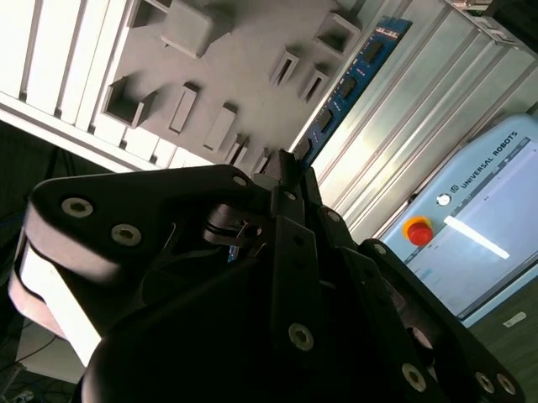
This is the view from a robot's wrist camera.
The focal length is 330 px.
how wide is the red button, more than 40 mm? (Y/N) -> N
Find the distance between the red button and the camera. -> ~407 mm
